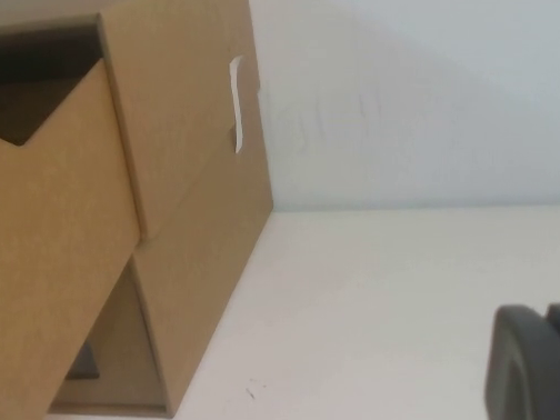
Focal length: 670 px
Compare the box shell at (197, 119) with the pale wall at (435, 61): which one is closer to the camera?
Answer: the box shell
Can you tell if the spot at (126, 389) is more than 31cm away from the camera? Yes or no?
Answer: yes
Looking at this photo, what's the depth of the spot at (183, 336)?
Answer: 51.2cm
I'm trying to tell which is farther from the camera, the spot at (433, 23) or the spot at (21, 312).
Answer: the spot at (433, 23)
